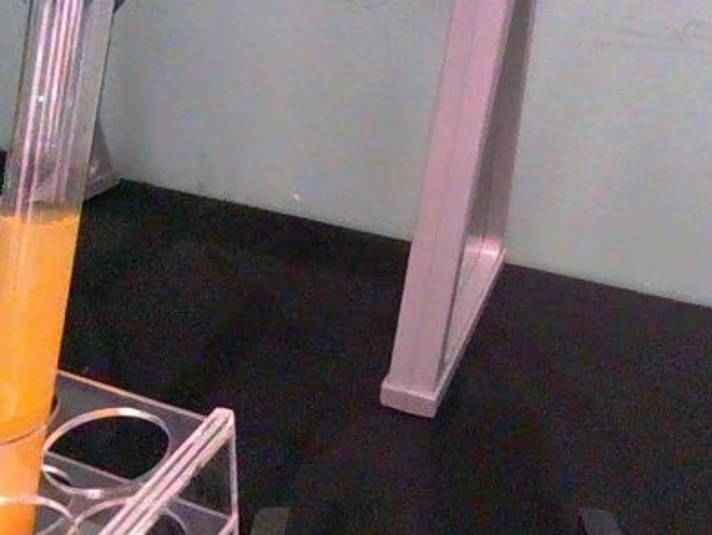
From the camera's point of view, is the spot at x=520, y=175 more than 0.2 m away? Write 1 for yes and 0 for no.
1
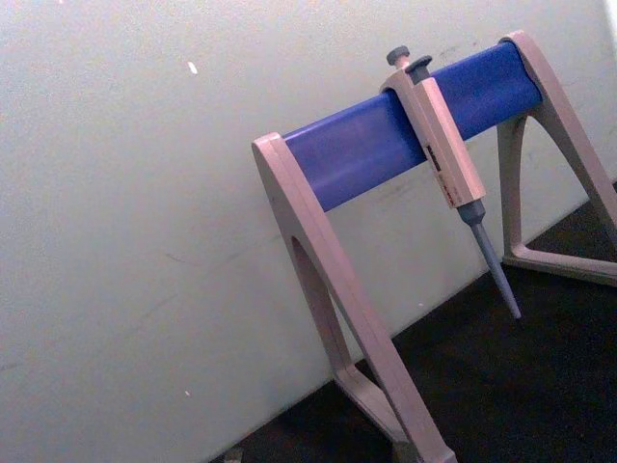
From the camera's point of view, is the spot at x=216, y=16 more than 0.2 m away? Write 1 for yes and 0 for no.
1
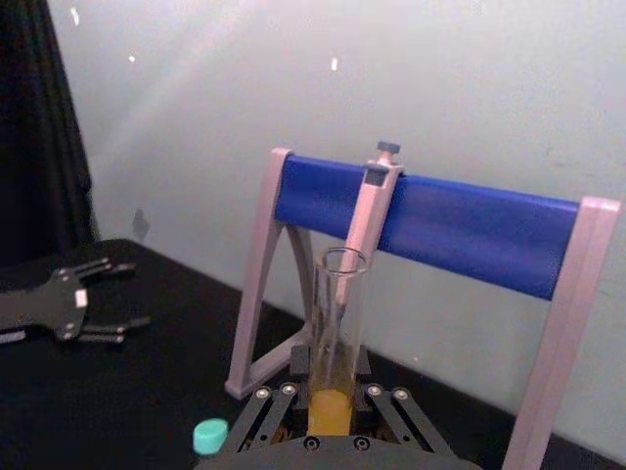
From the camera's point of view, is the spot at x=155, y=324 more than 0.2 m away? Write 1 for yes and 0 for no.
1
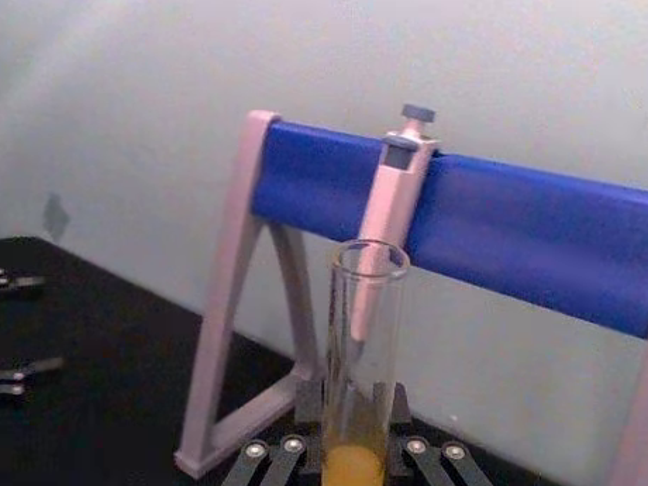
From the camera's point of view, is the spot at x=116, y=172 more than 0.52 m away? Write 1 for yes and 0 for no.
1
